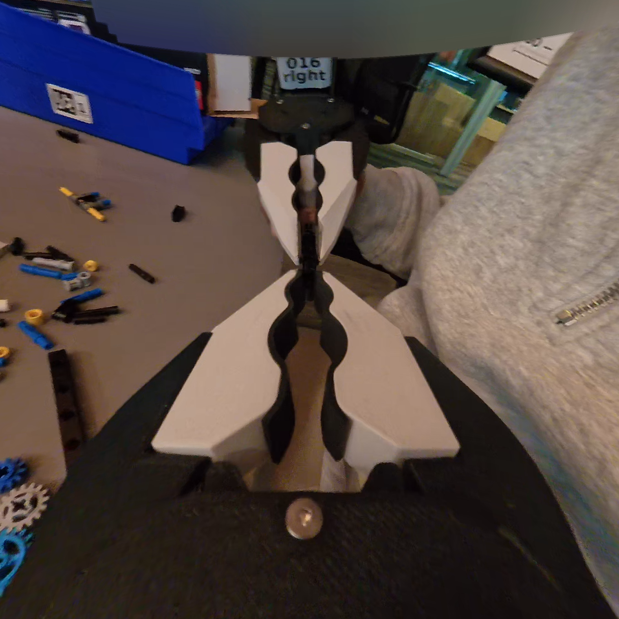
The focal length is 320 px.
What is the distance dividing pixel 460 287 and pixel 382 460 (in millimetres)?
147

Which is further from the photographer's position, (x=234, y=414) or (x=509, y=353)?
(x=509, y=353)

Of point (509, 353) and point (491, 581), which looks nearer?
point (491, 581)

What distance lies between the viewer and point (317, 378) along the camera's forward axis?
0.764 feet

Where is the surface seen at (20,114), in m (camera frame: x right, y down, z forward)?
(-0.335, -0.226, 0.363)

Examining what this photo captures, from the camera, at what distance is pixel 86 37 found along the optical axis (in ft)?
0.987

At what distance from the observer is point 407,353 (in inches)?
3.48

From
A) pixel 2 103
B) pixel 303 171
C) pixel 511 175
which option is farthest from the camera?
pixel 2 103

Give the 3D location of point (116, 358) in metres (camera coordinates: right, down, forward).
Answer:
(-0.117, 0.030, 0.193)

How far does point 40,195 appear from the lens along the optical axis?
0.275 meters

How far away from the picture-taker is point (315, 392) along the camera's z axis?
8.80 inches

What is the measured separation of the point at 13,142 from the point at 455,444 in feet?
1.510

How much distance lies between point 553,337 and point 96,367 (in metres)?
0.235

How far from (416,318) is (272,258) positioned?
162mm

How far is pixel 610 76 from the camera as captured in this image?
0.155m

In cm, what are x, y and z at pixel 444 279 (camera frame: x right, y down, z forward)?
(8.3, -1.8, 19.5)

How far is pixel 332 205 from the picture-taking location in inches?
7.36

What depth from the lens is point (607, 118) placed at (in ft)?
0.492

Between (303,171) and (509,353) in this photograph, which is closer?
(509,353)

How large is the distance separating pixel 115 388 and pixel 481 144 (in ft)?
16.082

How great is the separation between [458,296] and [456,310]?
0.010 m

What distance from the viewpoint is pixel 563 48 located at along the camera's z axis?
20.4 cm

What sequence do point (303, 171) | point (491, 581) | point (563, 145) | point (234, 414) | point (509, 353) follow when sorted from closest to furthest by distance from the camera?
point (491, 581) < point (234, 414) < point (509, 353) < point (563, 145) < point (303, 171)
